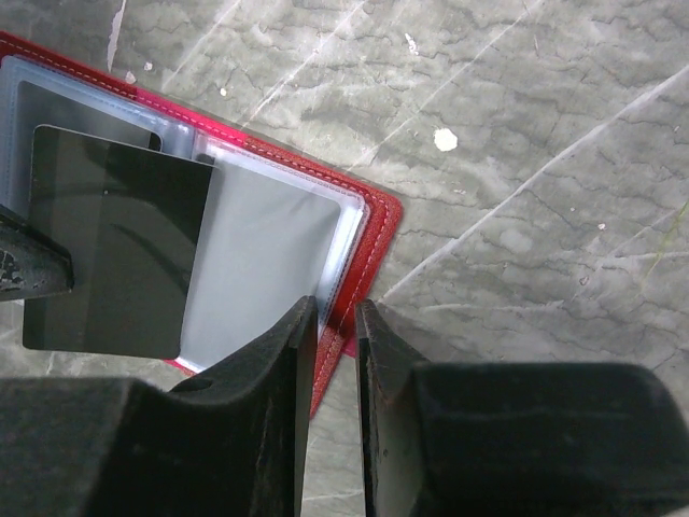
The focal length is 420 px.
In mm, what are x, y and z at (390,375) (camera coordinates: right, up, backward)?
(7, -22, -79)

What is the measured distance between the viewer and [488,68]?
4.89 inches

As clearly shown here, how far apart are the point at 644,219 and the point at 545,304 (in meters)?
0.04

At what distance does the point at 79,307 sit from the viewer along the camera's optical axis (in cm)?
15.7

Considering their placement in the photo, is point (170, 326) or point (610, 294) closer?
point (610, 294)

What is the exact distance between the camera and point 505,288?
143 millimetres

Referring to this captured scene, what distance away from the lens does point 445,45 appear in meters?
0.12

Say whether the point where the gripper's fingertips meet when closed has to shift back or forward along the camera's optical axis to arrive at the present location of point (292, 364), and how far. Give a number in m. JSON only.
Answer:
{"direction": "back", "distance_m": 0.058}

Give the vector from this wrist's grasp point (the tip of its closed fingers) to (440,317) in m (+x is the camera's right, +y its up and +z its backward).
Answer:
(0.034, -0.005, -0.001)

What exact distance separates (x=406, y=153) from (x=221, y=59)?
0.07 m

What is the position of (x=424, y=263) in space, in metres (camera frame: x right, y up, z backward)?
(0.025, -0.003, -0.146)

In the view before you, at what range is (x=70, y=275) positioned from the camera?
149mm

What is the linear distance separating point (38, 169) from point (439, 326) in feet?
0.50

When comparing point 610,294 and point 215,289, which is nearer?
point 610,294

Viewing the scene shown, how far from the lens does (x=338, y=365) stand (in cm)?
16.5

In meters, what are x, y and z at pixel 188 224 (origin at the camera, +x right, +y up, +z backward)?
(-0.058, 0.011, -0.149)

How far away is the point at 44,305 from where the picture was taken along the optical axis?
15.4 cm

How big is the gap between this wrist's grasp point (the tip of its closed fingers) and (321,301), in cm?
0.8

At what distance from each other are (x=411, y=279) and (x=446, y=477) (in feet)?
0.40

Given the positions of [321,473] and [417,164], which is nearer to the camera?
[417,164]

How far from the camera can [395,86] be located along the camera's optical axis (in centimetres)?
13.1

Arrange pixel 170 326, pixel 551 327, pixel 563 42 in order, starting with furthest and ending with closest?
1. pixel 170 326
2. pixel 551 327
3. pixel 563 42

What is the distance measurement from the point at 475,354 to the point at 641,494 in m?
0.13

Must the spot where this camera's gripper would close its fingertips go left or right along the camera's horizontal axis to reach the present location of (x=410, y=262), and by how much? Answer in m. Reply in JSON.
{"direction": "right", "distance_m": 0.023}

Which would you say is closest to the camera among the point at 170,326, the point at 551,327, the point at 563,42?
the point at 563,42

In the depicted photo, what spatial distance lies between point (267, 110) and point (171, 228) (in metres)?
0.05

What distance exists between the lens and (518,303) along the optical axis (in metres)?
0.14
